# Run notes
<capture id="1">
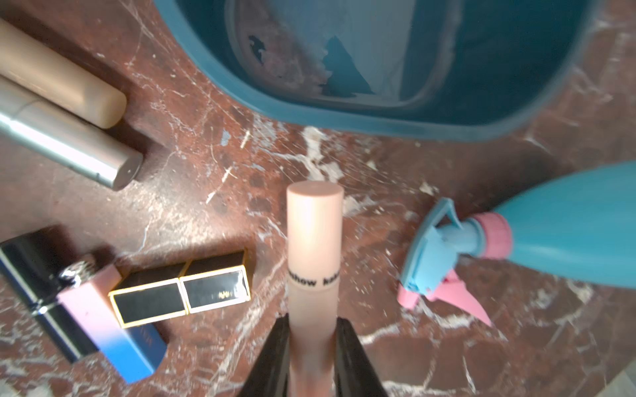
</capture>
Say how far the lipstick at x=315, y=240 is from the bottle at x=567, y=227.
6.9 inches
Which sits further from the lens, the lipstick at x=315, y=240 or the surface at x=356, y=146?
the surface at x=356, y=146
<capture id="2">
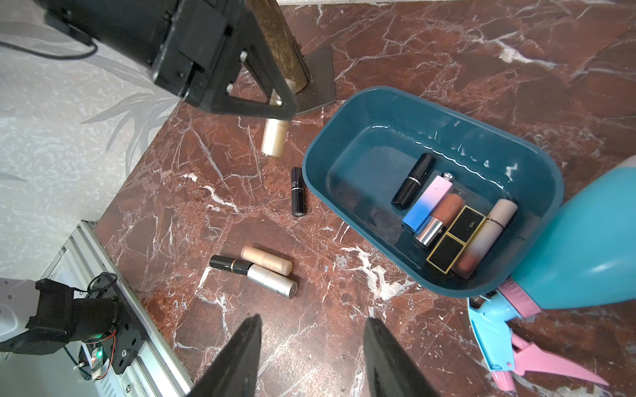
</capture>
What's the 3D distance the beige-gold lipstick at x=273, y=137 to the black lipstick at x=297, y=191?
5.9 inches
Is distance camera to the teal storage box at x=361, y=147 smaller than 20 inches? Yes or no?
yes
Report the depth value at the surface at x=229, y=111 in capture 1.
5.2 inches
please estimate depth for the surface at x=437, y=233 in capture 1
6.4 inches
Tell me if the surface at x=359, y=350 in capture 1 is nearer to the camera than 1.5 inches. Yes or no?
no
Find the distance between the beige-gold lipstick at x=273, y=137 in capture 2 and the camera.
8.2 inches
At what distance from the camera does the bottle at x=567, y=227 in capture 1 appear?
5.5 inches
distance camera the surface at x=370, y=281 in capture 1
7.2 inches
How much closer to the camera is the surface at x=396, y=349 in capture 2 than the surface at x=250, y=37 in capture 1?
2.1 inches
